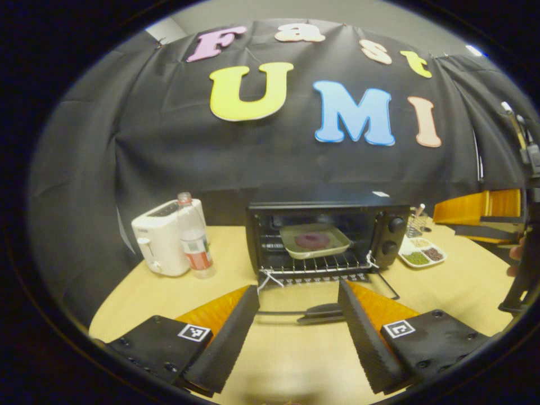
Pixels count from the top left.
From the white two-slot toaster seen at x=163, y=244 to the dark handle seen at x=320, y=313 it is 37.2 centimetres.
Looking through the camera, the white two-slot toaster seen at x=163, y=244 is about 36.2 centimetres away.
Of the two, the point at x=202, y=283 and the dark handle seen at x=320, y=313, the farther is the point at x=202, y=283.
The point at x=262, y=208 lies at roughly 34.2 centimetres from the camera.
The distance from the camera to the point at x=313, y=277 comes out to 38.2 centimetres.
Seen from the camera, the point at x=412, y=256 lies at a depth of 37.9 centimetres.
